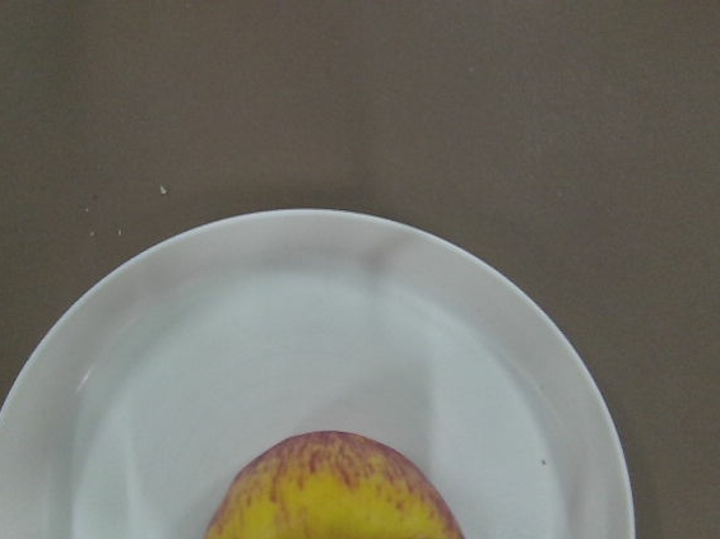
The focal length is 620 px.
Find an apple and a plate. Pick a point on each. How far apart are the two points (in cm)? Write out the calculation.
Apple: at (338, 534), depth ≈ 12.6 cm
Plate: at (286, 319), depth ≈ 17.9 cm
Difference across the image ≈ 4.6 cm
Depth difference = 17.9 − 12.6 = 5.3 cm
Total distance = √(difference across the image² + depth difference²) = √(4.6² + 5.3²) = 7.0 cm
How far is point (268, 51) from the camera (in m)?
0.19
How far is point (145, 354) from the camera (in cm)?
17.8
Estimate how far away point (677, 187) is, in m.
0.19
